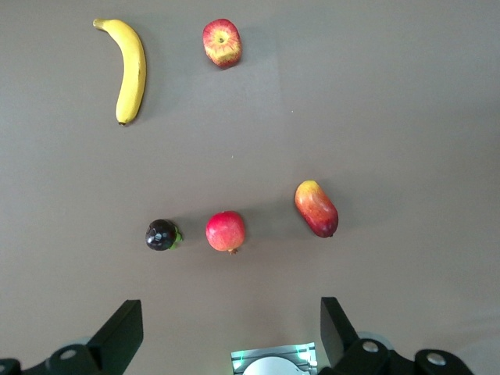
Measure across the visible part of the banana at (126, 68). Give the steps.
Physical span ≈ 16.5 cm
Edge pixels: (114, 20), (137, 112)
Apparent span = √((137 − 114)² + (112 − 20)²) = 95 px
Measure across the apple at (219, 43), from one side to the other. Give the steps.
Physical span ≈ 6.2 cm
Edge pixels: (205, 47), (240, 38)
Apparent span = √((240 − 205)² + (47 − 38)²) = 36 px
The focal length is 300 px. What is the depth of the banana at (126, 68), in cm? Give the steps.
Depth = focal length × physical span / apparent span = 300 × 16.5 / 95 = 52.1 cm
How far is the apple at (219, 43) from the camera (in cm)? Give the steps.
Depth = focal length × physical span / apparent span = 300 × 6.2 / 36 = 51.7 cm
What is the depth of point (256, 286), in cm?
66.6
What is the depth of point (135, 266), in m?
0.66
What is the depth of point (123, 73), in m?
0.58
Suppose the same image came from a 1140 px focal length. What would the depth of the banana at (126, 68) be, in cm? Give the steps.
Depth = focal length × physical span / apparent span = 1140 × 16.5 / 95 = 198.0 cm
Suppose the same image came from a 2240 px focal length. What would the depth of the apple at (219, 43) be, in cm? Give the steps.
Depth = focal length × physical span / apparent span = 2240 × 6.2 / 36 = 385.8 cm
